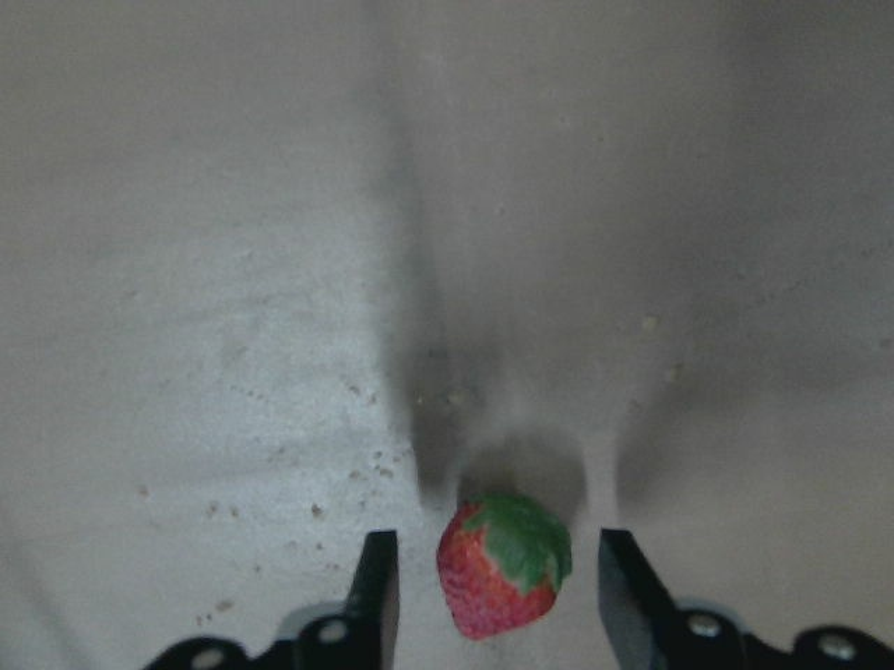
Need to align with the strawberry located at (504, 550): what's my horizontal and vertical correction (cm)?
Answer:
0.1 cm right / 0.9 cm up
